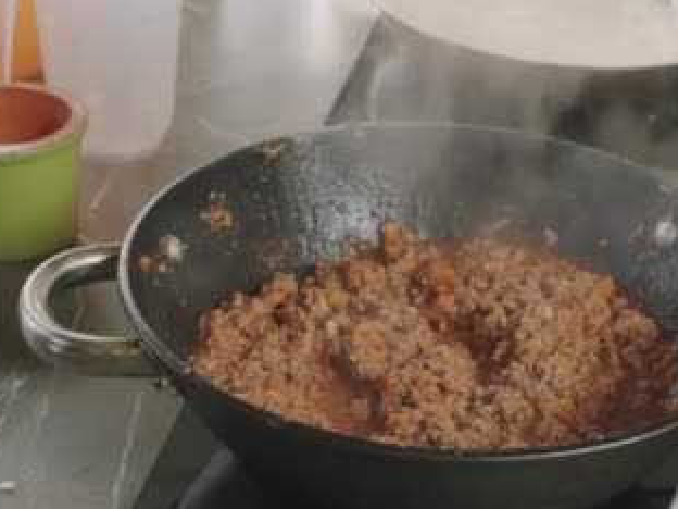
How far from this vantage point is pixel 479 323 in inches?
37.7

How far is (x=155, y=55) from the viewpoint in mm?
1263

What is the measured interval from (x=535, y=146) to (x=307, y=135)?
0.18 meters

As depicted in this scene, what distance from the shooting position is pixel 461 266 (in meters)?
1.02

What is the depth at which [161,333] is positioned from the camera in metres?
0.87

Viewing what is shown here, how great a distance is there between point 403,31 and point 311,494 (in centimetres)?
64

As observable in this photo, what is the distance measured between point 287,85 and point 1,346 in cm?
53

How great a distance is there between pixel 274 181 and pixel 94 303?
19 cm

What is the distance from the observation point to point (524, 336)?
919 mm

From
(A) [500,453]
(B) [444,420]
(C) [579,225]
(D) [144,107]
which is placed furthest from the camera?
(D) [144,107]

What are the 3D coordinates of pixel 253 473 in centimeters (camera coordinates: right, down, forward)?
(-5, 13, 80)

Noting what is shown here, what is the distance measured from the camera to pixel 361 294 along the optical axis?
0.98 meters

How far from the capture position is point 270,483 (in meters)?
0.80

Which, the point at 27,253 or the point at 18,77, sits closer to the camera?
the point at 27,253

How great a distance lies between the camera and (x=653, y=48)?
1.36 m

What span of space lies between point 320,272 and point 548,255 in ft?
0.61

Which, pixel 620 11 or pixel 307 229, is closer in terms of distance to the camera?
pixel 307 229

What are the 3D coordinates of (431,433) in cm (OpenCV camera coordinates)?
(6, 11, 83)

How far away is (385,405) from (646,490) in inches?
7.3

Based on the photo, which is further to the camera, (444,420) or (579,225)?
(579,225)

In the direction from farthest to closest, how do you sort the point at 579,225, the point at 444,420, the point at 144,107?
the point at 144,107 → the point at 579,225 → the point at 444,420

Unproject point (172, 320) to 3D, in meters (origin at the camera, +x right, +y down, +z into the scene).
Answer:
(-0.12, 0.05, 0.92)

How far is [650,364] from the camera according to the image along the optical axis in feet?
3.00
